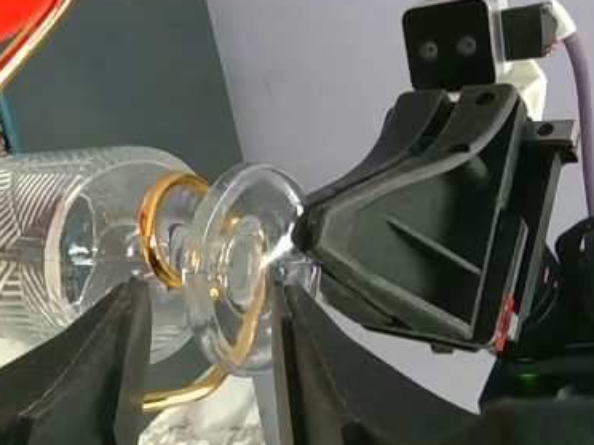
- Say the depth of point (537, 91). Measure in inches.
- Point (537, 91) is at a depth of 11.1 in.
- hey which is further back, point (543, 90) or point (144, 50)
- Given point (543, 90) and point (144, 50), the farther one from the lens is point (144, 50).
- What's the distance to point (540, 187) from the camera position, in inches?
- The range from the camera to point (540, 187) is 9.8 in.
